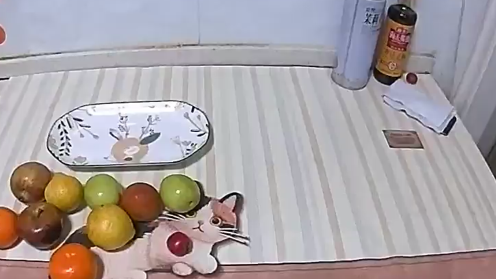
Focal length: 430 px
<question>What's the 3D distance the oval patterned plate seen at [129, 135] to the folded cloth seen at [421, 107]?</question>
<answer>Around 22.6 inches.</answer>
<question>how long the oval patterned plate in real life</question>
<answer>I'd guess 11.2 inches.</answer>
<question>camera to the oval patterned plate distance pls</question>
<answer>I'd say 28.5 inches.</answer>
